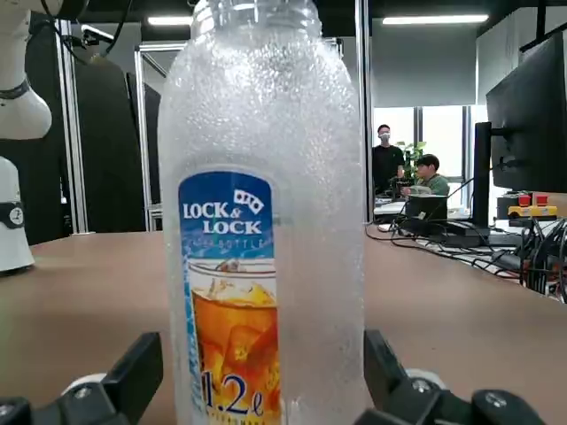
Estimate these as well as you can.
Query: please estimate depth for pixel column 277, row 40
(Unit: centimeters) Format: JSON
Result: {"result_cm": 12.2}
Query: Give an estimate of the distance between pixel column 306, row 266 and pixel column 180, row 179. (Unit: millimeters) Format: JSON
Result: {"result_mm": 56}
